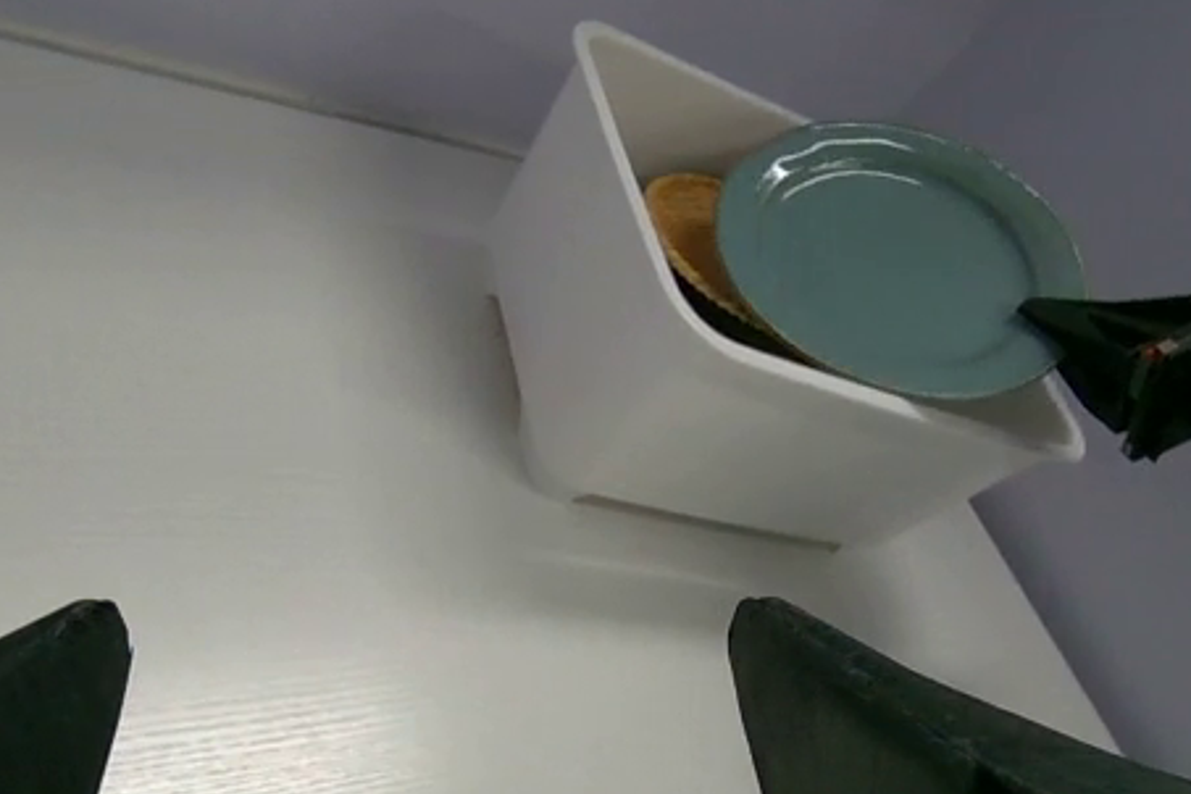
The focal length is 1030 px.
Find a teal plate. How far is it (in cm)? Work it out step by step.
Location: (887, 248)
Endpoints: (722, 199), (1021, 299)
Apparent size = √((1021 - 722)² + (299 - 199)²) = 315 px
True size ≈ 17.9 cm
Distance = focal length × true size / apparent size = 1030 × 17.9 / 315 = 58.5 cm
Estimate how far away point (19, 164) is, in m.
0.556
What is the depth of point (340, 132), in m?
0.720
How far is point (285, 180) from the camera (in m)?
0.659
